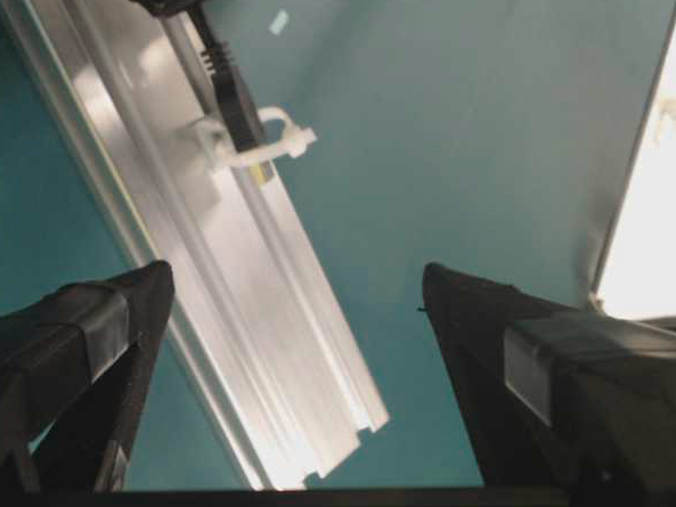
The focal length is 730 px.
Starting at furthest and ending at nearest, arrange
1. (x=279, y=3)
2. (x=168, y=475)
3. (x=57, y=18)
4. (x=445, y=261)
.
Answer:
(x=445, y=261)
(x=279, y=3)
(x=168, y=475)
(x=57, y=18)

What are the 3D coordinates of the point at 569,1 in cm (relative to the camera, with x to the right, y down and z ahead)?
(14.0, -15.2, 43.9)

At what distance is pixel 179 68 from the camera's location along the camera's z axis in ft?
0.837

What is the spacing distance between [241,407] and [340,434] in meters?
0.047

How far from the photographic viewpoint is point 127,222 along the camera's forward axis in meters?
0.251

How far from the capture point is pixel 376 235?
339 mm

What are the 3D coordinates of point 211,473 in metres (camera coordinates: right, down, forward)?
(-0.049, 0.085, 0.282)

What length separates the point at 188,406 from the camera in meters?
0.278

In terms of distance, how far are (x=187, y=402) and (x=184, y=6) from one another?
0.487 feet

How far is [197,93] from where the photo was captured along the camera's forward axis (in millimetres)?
259

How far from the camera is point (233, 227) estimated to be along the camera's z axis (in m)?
0.265

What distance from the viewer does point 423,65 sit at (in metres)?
0.363

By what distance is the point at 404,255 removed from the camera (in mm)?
348

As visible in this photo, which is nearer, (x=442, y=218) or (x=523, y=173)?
(x=442, y=218)

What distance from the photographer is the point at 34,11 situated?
0.739 feet

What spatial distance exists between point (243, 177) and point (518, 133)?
0.194 m

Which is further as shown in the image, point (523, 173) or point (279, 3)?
point (523, 173)

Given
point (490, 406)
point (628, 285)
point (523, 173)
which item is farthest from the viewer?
point (628, 285)

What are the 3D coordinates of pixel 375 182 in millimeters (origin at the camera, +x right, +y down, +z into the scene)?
(18, -33, 340)

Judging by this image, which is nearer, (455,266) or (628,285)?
(455,266)

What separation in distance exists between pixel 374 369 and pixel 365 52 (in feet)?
0.486

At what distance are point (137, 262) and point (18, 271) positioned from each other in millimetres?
40

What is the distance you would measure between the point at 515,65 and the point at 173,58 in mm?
221
